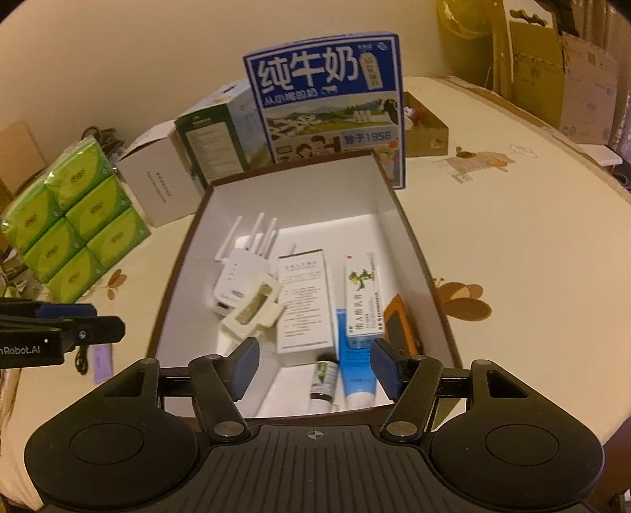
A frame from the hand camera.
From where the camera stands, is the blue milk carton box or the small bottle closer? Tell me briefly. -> The small bottle, by the look of it.
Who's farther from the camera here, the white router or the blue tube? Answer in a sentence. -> It would be the white router.
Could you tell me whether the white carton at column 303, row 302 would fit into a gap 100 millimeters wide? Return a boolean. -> True
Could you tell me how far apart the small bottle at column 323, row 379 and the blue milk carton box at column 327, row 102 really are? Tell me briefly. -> Looks like 378 millimeters.
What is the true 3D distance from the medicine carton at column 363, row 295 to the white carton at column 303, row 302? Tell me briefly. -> 66 millimeters or so.
